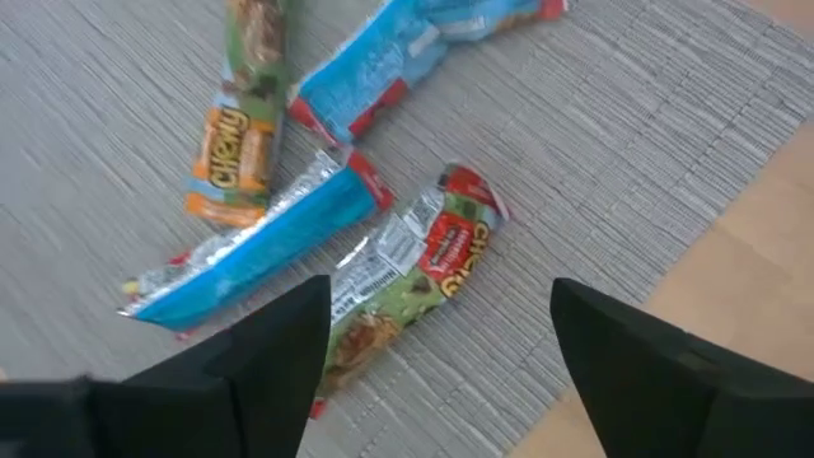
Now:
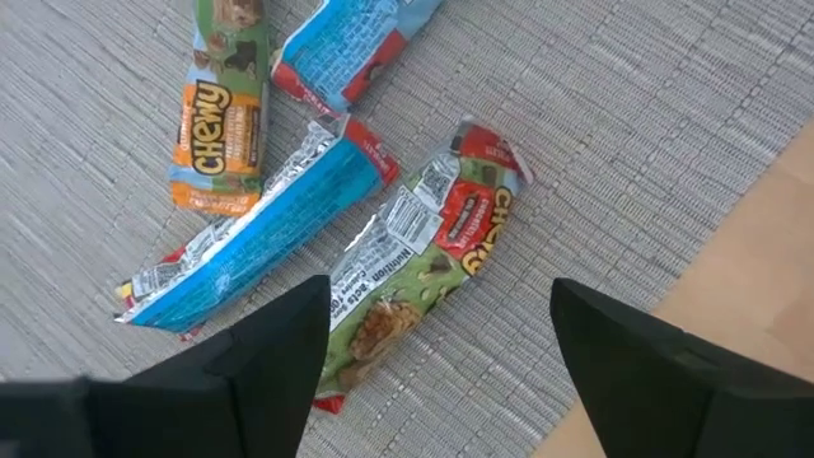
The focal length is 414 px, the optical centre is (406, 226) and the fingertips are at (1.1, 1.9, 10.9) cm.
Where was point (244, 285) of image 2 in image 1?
[243, 291]
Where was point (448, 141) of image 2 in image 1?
[436, 178]
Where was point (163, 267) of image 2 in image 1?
[168, 269]
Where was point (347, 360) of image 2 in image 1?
[330, 366]
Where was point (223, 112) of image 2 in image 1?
[241, 135]
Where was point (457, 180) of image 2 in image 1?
[441, 212]
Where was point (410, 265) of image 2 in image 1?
[394, 284]
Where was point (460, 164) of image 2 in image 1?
[444, 198]
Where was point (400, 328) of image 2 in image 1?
[380, 340]
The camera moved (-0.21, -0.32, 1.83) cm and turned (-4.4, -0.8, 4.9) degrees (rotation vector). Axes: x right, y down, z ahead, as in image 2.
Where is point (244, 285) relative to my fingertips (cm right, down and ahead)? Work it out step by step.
Same point in image 1: (243, 291)
Lens distortion: small
Without the rotation = (243, 291) rotated by (4.4, 0.8, -4.9) degrees = (256, 272)
Parallax in y = 272 - 285 = -13 px
Pixels from centre = 272 - 226 = 46 px
Depth = (focal length * move down - pixels from centre * move ahead) / parallax = (414 * (-0.32) - 46 * 1.83) / (-13) = (-132.48 - 84.18) / (-13) = -216.66 / (-13) = 16.7 cm
Right of the camera = (x - centre x) * depth / focal length = (244 - 406) * 16.7 / 414 = -6.5 cm
Down from the camera = (y - centre y) * depth / focal length = (285 - 226) * 16.7 / 414 = 2.4 cm
From the fingertips = (right, down, depth) - fingertips = (-6.5, 2.4, 16.7) - (1.1, 1.9, 10.9) = (-7.6, 0.5, 5.8) cm
Would the fingertips close on that exact spot? no
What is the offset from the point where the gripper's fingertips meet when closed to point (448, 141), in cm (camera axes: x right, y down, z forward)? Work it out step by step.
Same point in image 1: (436, 178)
Lens distortion: small
Without the rotation = (436, 178) rotated by (4.4, 0.8, -4.9) degrees = (437, 143)
Parallax in x = 437 - 448 = -11 px
Pixels from centre = 437 - 406 = 31 px
Depth = (focal length * move right - pixels from centre * move ahead) / parallax = (414 * (-0.21) - 31 * 1.83) / (-11) = (-86.94 - 56.73) / (-11) = -143.67 / (-11) = 13.1 cm
Right of the camera = (x - centre x) * depth / focal length = (448 - 406) * 13.1 / 414 = 1.3 cm
Down from the camera = (y - centre y) * depth / focal length = (141 - 226) * 13.1 / 414 = -2.7 cm
From the fingertips = (right, down, depth) - fingertips = (1.3, -2.7, 13.1) - (1.1, 1.9, 10.9) = (0.2, -4.6, 2.2) cm
Would the fingertips close on that exact spot? no
